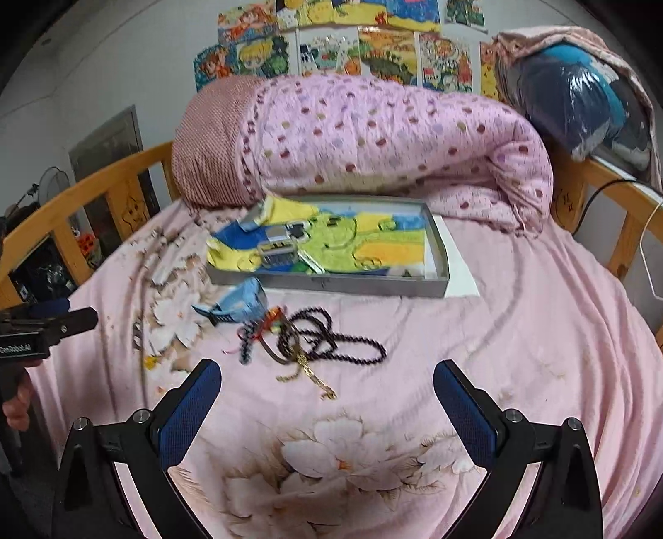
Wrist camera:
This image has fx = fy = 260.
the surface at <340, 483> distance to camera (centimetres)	14.6
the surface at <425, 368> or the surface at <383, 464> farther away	surface at <425, 368>
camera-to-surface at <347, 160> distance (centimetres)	43.2
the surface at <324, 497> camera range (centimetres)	13.9
